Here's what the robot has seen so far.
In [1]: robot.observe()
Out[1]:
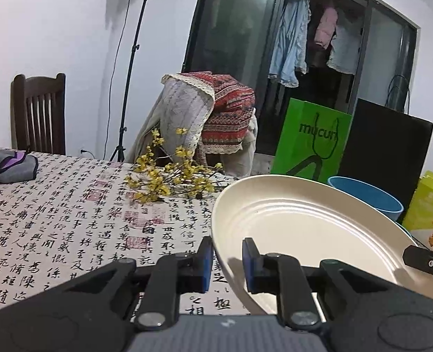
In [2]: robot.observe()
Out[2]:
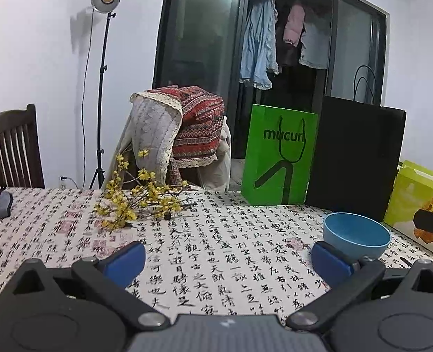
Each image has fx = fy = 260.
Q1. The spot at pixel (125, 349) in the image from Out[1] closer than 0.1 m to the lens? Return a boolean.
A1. true

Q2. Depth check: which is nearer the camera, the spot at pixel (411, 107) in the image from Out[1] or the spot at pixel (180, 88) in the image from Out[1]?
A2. The spot at pixel (411, 107) in the image from Out[1] and the spot at pixel (180, 88) in the image from Out[1] differ in depth, and the closer of them is the spot at pixel (180, 88) in the image from Out[1].

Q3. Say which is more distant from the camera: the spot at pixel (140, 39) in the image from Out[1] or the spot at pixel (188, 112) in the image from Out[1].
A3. Between the spot at pixel (188, 112) in the image from Out[1] and the spot at pixel (140, 39) in the image from Out[1], the one that lies farther from the camera is the spot at pixel (140, 39) in the image from Out[1].

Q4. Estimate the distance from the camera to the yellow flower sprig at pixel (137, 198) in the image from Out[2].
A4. Seen from the camera, the yellow flower sprig at pixel (137, 198) in the image from Out[2] lies at a depth of 0.62 m.

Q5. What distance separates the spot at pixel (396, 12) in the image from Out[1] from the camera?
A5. Measured from the camera, the spot at pixel (396, 12) in the image from Out[1] is 1.90 m away.

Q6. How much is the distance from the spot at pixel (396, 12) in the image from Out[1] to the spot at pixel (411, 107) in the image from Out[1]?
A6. Between the spot at pixel (396, 12) in the image from Out[1] and the spot at pixel (411, 107) in the image from Out[1], the distance is 1.12 m.

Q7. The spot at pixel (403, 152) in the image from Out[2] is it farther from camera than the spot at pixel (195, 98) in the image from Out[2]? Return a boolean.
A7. true

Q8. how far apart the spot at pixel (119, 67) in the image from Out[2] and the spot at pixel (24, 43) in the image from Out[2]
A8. Measured point to point, the spot at pixel (119, 67) in the image from Out[2] and the spot at pixel (24, 43) in the image from Out[2] are 0.91 m apart.

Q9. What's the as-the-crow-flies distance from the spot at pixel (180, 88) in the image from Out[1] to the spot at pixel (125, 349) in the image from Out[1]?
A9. In the real scene, the spot at pixel (180, 88) in the image from Out[1] and the spot at pixel (125, 349) in the image from Out[1] are separated by 1.24 m, point to point.

